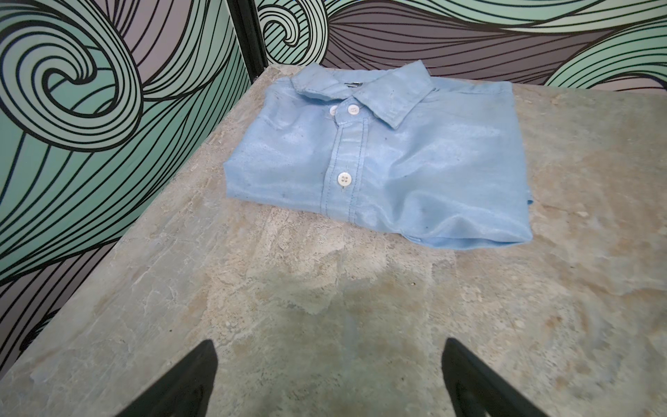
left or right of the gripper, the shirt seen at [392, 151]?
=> right
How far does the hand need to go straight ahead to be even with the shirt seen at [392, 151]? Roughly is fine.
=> 14 centimeters
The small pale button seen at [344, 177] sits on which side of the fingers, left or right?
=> right
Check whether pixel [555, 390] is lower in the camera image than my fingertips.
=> yes
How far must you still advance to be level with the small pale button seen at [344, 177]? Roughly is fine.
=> 13 centimeters
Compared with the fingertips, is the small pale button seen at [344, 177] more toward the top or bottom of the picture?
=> top
